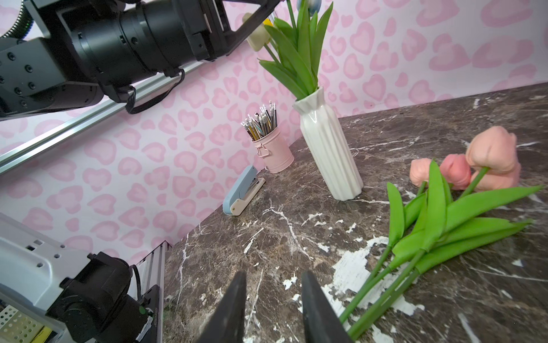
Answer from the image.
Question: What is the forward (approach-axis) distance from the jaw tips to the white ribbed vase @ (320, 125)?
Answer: Around 22.2 cm

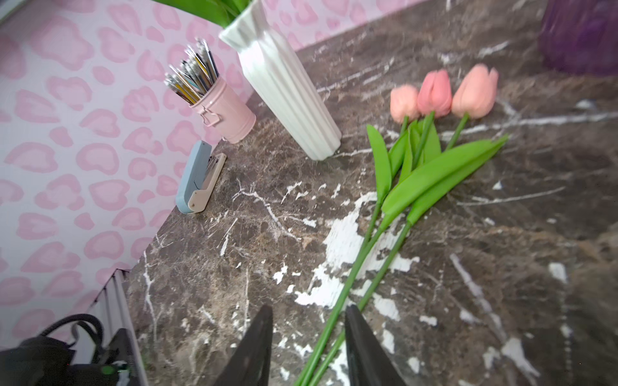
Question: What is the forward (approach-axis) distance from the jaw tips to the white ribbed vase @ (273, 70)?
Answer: Around 18.9 cm

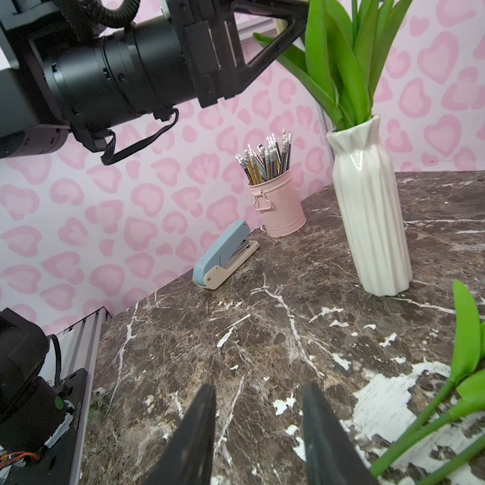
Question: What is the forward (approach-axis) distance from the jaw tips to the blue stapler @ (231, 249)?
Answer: Around 39.7 cm

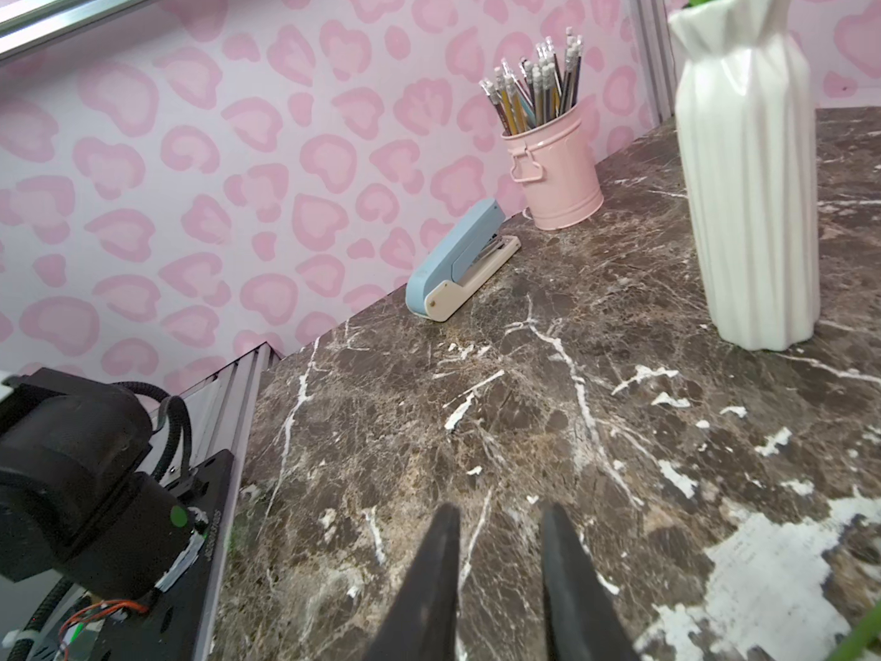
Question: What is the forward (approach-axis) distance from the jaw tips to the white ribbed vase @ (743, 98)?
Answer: Around 13.9 cm

